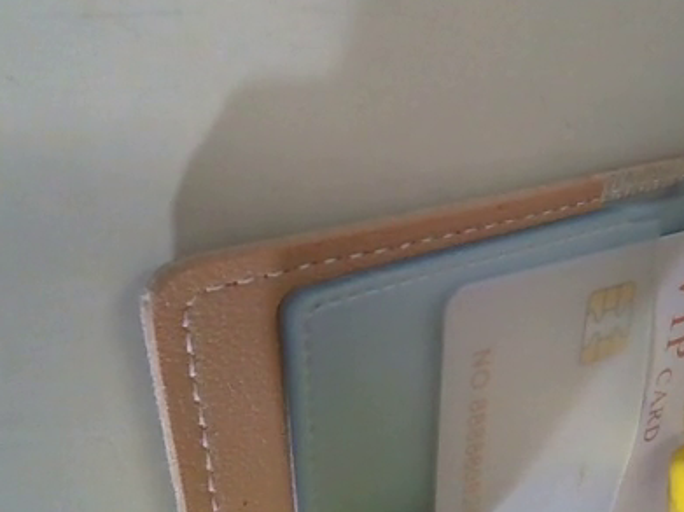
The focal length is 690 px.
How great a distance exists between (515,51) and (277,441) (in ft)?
0.169

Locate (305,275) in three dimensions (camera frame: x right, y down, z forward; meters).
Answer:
(-0.004, 0.002, 0.072)

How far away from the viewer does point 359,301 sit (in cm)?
7.3

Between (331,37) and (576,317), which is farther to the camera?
(576,317)

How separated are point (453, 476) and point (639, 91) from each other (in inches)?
2.25

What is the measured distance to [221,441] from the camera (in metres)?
0.073

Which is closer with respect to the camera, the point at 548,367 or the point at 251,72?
the point at 251,72

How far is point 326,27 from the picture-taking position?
0.068 m

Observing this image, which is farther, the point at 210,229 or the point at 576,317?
the point at 576,317

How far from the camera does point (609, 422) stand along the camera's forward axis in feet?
0.329

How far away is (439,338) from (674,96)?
4.9 cm

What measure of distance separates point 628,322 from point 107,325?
2.73 inches

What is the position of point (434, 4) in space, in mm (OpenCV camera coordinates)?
(10, -26, 72)

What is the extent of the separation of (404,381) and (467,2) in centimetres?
4.2

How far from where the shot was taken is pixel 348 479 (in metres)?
0.081

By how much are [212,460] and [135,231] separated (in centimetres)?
2.6

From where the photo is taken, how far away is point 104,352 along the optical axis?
6.8cm

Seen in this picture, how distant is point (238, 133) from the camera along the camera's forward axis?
0.220 feet

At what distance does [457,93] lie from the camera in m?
0.077

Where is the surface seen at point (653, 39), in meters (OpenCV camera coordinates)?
(0.041, -0.028, 0.088)

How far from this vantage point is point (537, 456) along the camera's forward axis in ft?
0.313
